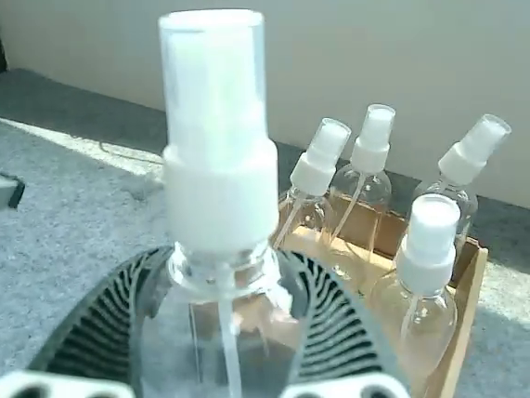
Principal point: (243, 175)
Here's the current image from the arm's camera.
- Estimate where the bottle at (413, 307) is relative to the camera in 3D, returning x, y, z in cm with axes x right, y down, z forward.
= [7.7, 6.0, 19.1]
